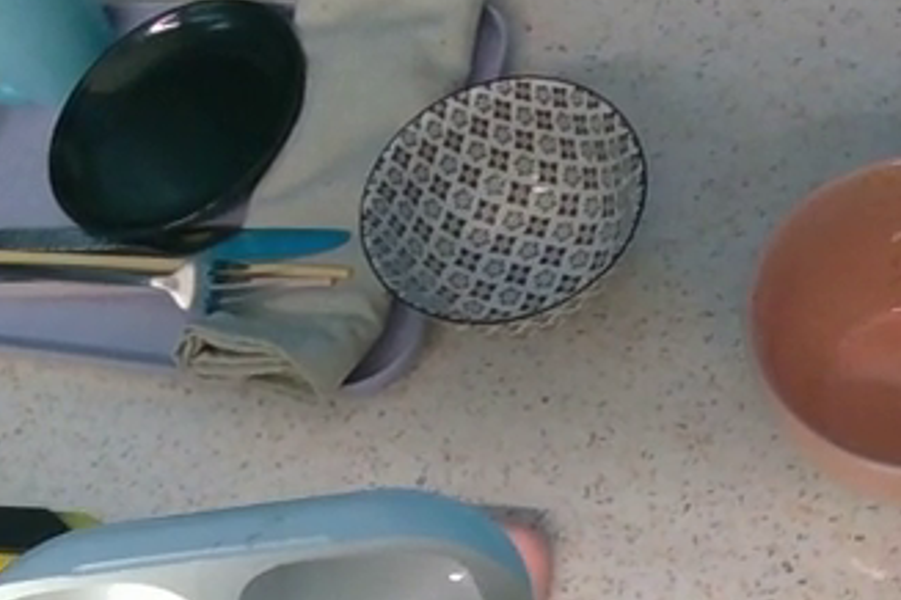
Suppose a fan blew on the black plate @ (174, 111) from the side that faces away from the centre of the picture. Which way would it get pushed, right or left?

right

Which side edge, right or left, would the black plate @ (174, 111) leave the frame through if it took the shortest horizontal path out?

left

